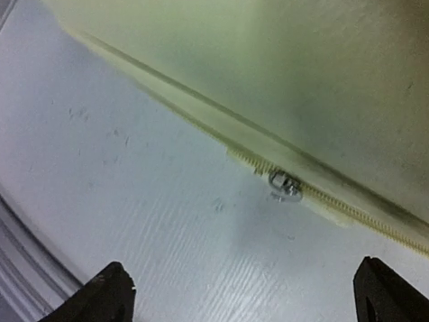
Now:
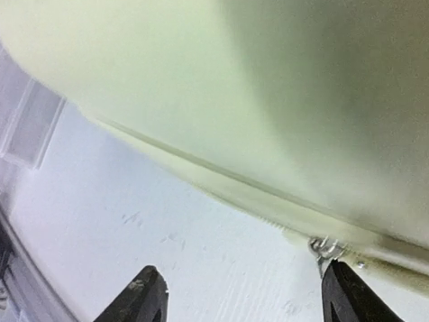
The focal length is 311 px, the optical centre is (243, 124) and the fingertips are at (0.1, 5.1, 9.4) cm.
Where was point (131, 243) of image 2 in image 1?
[75, 137]
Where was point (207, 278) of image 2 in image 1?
[146, 172]
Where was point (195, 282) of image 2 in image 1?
[134, 176]
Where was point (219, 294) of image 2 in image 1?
[156, 188]
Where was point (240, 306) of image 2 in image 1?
[174, 200]
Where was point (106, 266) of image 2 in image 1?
[49, 160]
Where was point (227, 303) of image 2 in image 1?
[163, 197]
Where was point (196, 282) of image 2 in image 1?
[136, 176]
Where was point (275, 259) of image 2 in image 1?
[209, 160]
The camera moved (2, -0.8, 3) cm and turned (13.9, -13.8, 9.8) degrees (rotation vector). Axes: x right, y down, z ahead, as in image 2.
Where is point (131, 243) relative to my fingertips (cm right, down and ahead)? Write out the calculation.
In image 1: (75, 137)
Lens distortion: too large to triangulate
Estimated depth ≈ 27.6 cm
Right of the camera ≈ -11.0 cm
Down from the camera ≈ 11.7 cm
From the fingertips = (right, down, depth) − fingertips = (-11.0, 11.7, 27.6) − (0.1, 5.1, 9.4) = (-11.1, 6.6, 18.2) cm
Between the fingers? no
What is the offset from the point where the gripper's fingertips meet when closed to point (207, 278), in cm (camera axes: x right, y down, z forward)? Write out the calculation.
In image 1: (146, 172)
Lens distortion: large, but it mostly cancels out here
With the camera's turn undone = (146, 172) rotated by (-13.9, 13.8, -9.8) degrees = (236, 260)
Disparity in x = 236 − 207 = 29 px
Pixels from centre = 236 − 243 = -7 px
Depth = (focal length × move right − pixels from centre × move ahead) ÷ disparity = (311 × 2 − (-7) × 3) ÷ 29 = (622 − (-21)) ÷ 29 = 643 ÷ 29 = 22.2 cm
Right of the camera ≈ -2.8 cm
Down from the camera ≈ 12.0 cm
From the fingertips = (right, down, depth) − fingertips = (-2.8, 12.0, 22.2) − (0.1, 5.1, 9.4) = (-2.9, 6.9, 12.8) cm
Between the fingers? no
